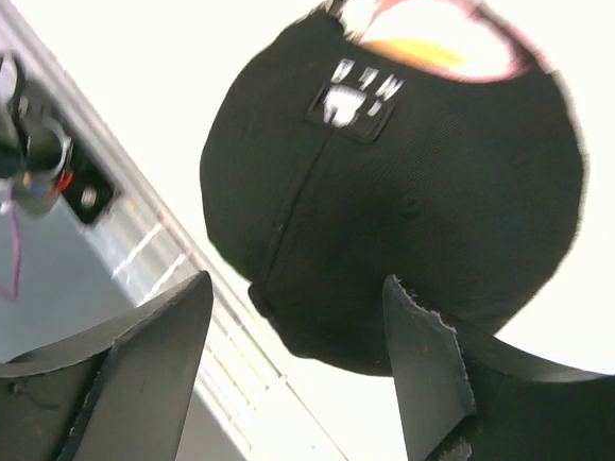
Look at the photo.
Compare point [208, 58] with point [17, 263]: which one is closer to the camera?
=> That would be point [208, 58].
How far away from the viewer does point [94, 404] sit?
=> Estimated at 71 millimeters.
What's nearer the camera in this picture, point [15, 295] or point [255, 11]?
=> It looks like point [255, 11] is nearer.
